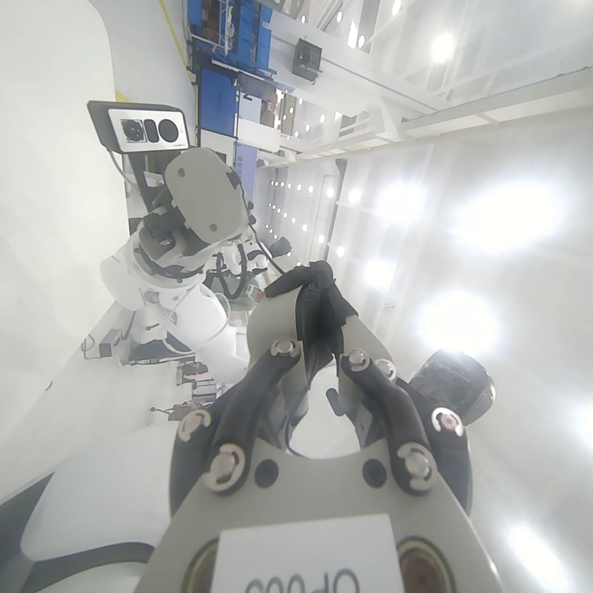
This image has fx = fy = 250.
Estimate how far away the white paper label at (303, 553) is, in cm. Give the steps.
Actual span ≈ 3.5 cm
Edge pixels: (216, 553), (396, 553)
Apparent span = 396 - 216 = 180 px
Distance = focal length × actual span / apparent span = 250 × 3.5 / 180 = 4.9 cm
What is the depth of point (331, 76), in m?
4.635
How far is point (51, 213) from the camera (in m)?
0.397
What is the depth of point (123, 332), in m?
2.415
